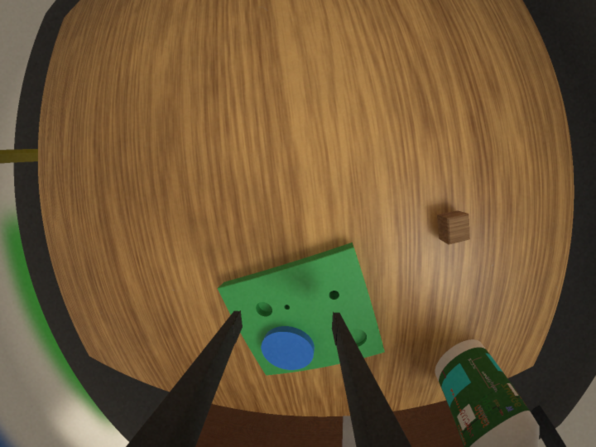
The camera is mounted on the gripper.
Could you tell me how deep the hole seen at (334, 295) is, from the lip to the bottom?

0.014 meters

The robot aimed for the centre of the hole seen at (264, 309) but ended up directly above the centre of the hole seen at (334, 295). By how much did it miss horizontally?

0.062 meters

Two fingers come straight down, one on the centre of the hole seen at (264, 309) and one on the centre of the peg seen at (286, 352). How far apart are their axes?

0.044 meters

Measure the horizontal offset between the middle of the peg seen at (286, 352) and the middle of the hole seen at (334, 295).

0.069 meters

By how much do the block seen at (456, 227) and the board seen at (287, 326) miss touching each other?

0.072 meters

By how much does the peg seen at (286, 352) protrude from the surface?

0.009 meters

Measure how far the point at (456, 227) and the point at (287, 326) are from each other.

0.161 meters

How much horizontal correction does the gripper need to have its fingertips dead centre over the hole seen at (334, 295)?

0.032 meters

